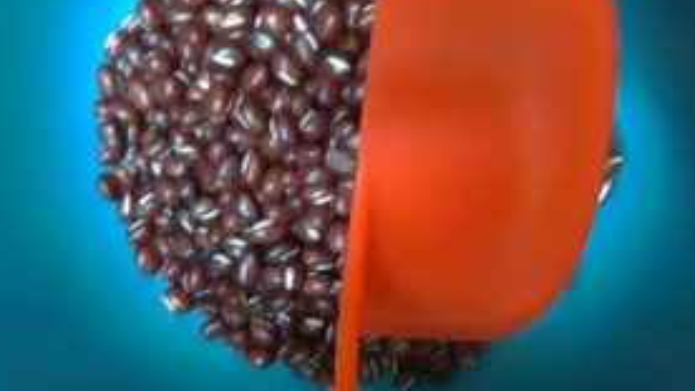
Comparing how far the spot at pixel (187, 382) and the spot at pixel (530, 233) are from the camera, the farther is the spot at pixel (187, 382).
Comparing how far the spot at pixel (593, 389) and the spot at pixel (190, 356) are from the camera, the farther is the spot at pixel (190, 356).
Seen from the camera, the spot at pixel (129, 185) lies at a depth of 7.8 in.
